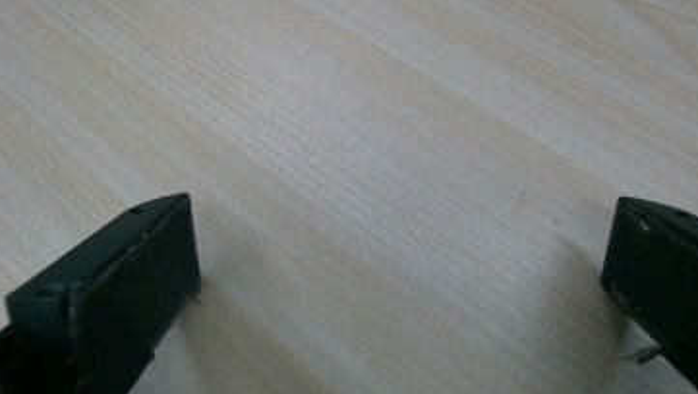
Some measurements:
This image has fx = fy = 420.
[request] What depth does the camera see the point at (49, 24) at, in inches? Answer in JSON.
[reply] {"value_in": 6.4}
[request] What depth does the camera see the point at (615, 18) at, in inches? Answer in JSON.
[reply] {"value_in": 6.1}
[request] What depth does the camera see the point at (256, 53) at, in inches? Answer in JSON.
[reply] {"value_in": 6.0}
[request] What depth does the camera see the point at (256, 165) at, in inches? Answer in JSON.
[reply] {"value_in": 5.3}
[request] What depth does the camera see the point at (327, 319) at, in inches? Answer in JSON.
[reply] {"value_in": 4.6}
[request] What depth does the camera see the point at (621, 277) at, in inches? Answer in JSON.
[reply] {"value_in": 3.4}
